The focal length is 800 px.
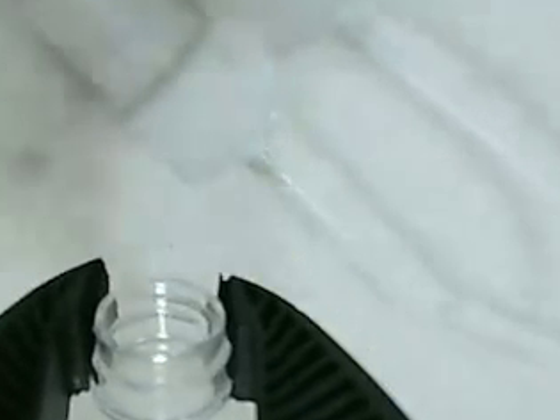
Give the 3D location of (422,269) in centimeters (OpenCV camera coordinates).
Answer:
(2.8, 1.2, 16.5)

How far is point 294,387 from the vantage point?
110 mm

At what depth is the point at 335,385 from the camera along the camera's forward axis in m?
0.110

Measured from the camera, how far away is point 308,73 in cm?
14.1

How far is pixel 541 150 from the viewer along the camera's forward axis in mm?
158

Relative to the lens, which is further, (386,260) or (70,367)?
(386,260)

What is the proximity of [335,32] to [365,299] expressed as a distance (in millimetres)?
56

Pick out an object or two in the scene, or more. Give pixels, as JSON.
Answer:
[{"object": "clear bottle", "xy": [162, 385]}]

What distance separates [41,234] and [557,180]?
9.9cm

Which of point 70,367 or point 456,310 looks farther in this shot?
point 456,310

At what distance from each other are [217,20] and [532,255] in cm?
8.1

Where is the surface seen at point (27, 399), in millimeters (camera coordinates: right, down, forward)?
(-33, 25, 101)

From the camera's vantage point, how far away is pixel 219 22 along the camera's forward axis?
5.29 inches

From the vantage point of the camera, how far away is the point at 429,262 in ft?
0.541

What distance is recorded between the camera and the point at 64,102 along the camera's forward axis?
0.136m

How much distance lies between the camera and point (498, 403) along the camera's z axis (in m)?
0.185

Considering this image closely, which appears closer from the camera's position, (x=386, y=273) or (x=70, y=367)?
(x=70, y=367)
